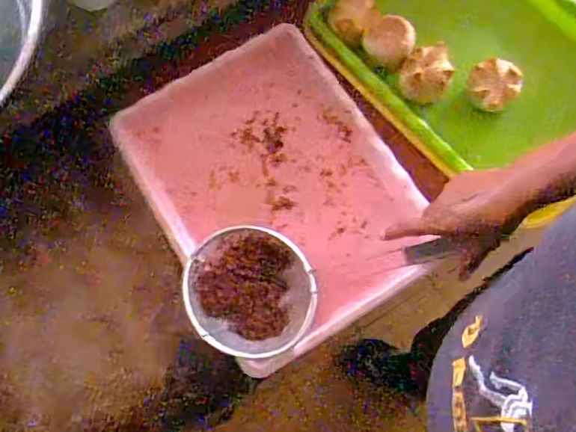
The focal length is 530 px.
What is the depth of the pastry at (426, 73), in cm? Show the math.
Endpoints: (426, 45), (426, 104)
Physical size ≈ 7.1 cm
Size in the image = 104 - 45 = 59 px
Distance = focal length * physical size / size in the image = 530 * 7.1 / 59 = 63.8 cm
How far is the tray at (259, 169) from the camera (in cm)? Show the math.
Endpoints: (206, 63), (354, 321)
Physical size ≈ 36.6 cm
Size in the image = sqrt((354 - 206)^2 + (321 - 63)^2) = 297 px
Distance = focal length * physical size / size in the image = 530 * 36.6 / 297 = 65.3 cm
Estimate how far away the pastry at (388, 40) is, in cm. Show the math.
Endpoints: (369, 58), (409, 21)
Physical size ≈ 6.8 cm
Size in the image = sqrt((409 - 369)^2 + (58 - 21)^2) = 54 px
Distance = focal length * physical size / size in the image = 530 * 6.8 / 54 = 66.7 cm
